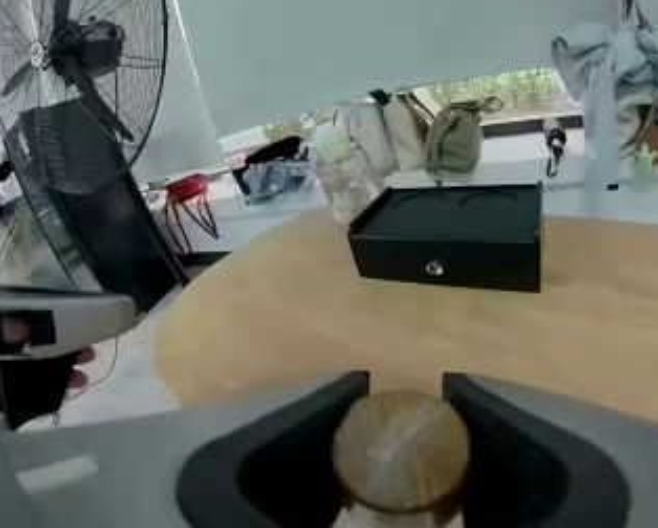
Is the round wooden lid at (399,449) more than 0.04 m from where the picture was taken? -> Yes
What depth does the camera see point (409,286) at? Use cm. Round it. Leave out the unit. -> 40
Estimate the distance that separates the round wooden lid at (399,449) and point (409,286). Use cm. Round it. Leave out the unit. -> 34
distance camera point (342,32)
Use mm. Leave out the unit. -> 975
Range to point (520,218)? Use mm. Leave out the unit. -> 319
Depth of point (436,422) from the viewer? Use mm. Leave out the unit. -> 77
